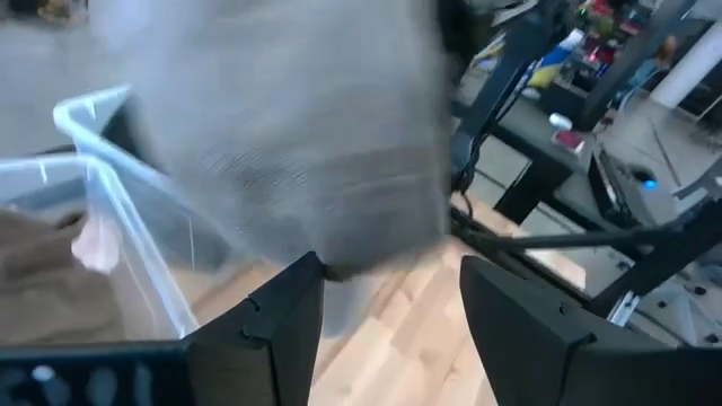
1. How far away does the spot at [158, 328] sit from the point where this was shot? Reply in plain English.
The estimated depth of the spot at [158, 328] from the camera is 0.330 m.
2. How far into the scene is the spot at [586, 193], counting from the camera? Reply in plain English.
Seen from the camera, the spot at [586, 193] lies at a depth of 1.041 m.
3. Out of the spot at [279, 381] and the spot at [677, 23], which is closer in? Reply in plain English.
Between the spot at [279, 381] and the spot at [677, 23], the one that comes first in depth is the spot at [279, 381].
